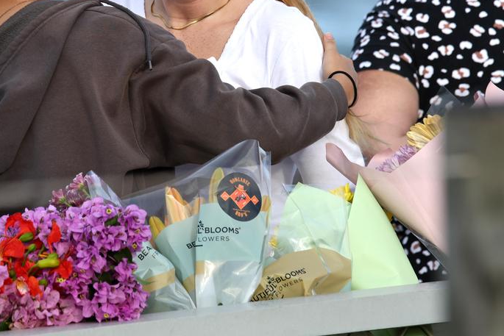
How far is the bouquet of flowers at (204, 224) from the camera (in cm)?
1043.2
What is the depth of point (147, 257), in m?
10.416
